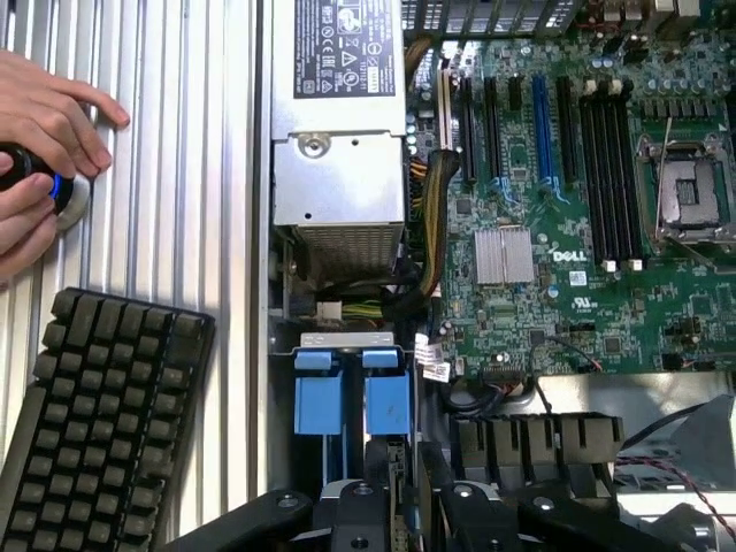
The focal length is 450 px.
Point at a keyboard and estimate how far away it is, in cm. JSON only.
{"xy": [102, 427], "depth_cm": 32.9}
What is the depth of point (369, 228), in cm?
22.0
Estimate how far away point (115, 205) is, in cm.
39.1
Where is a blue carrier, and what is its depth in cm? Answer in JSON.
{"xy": [386, 405], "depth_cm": 20.9}
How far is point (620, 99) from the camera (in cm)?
36.7
